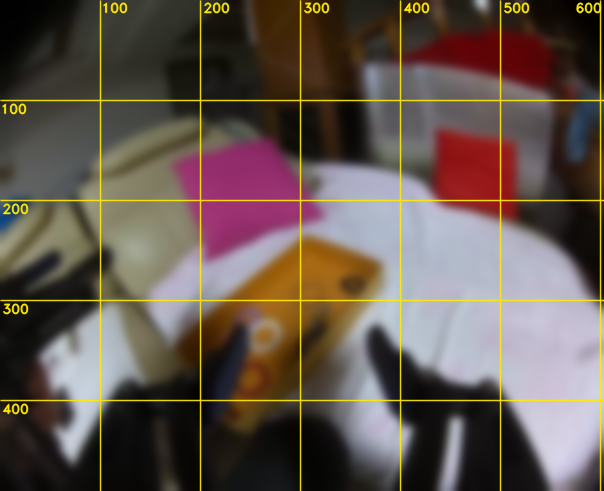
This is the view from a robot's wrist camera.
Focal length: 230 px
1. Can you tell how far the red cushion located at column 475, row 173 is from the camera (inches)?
28.2 inches
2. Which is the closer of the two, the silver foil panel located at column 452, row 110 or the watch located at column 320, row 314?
the watch
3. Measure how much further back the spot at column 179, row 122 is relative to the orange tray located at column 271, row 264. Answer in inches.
9.4 inches
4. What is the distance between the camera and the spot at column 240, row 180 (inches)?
25.9 inches
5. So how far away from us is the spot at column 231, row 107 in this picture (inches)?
141.7 inches
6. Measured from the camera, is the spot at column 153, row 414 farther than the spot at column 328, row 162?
no
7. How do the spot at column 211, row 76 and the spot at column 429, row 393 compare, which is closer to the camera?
the spot at column 429, row 393
